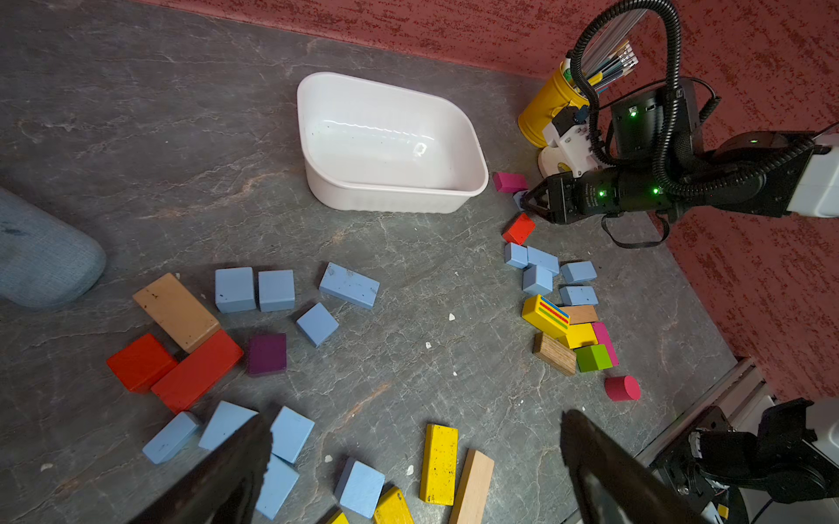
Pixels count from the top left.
Find the white tub @ (391,148) in the image. Is the blue cube @ (234,280) to the right or left of it?
=> Left.
To drag the purple block @ (266,348) across to the white tub @ (391,148), does it go up or down in the image?
=> Up.
The wood block @ (170,304) stays where it is. Does the white tub @ (391,148) need to be moved left or right to reach it?
=> Left.
compared to the blue cube @ (234,280), is the white tub @ (391,148) farther from or closer to the camera?
=> Farther.
in the picture, is the white tub @ (391,148) down or up relative to the wood block @ (170,304)?
=> Up.
To get the white tub @ (391,148) onto the blue cube @ (234,280), is the required image direction down or up?
=> Down.
